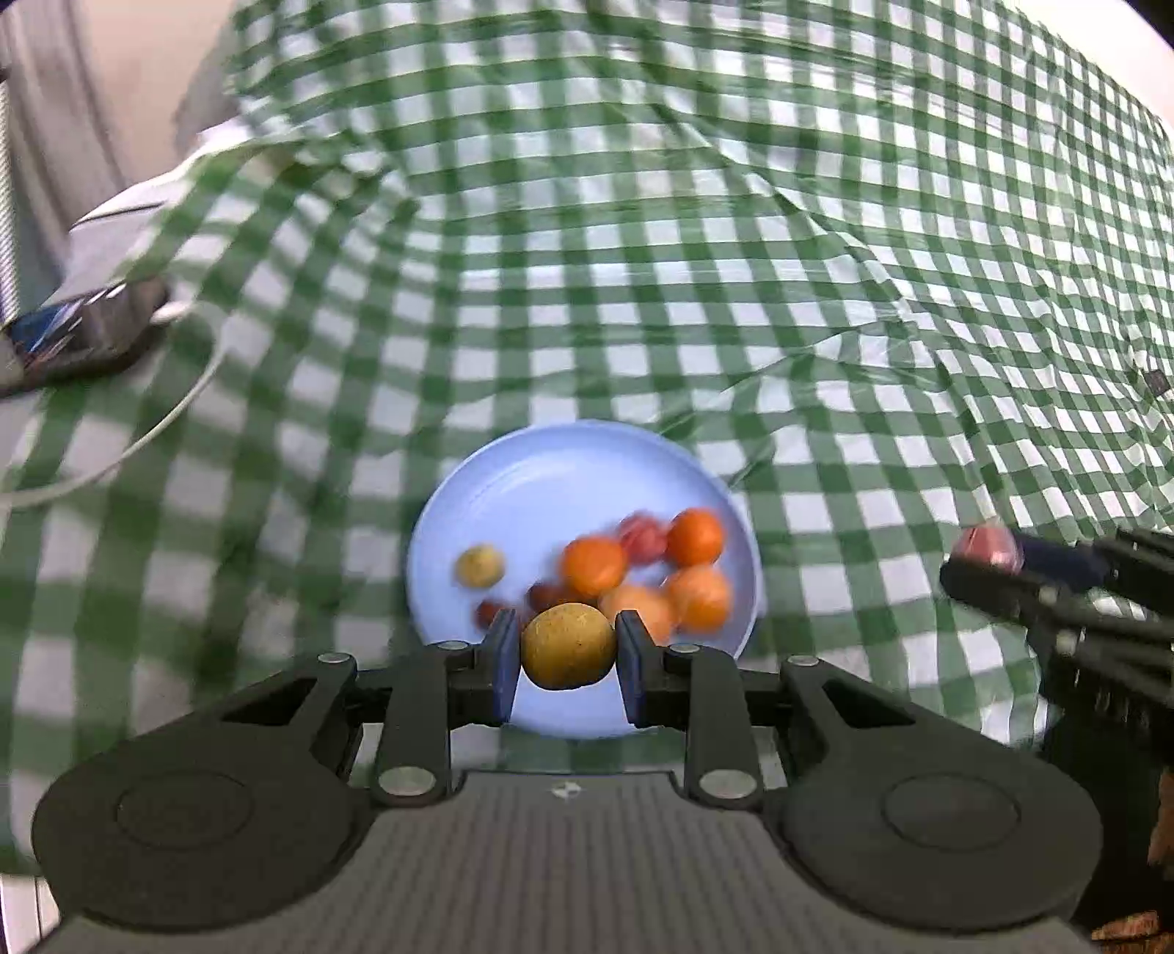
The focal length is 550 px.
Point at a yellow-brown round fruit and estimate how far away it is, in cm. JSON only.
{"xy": [483, 564], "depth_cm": 30.1}
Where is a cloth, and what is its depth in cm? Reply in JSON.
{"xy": [862, 249], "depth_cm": 51.1}
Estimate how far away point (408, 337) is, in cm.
42.4
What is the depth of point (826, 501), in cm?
35.7
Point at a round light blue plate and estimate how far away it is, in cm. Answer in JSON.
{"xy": [540, 488], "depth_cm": 34.9}
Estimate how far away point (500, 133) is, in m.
0.475
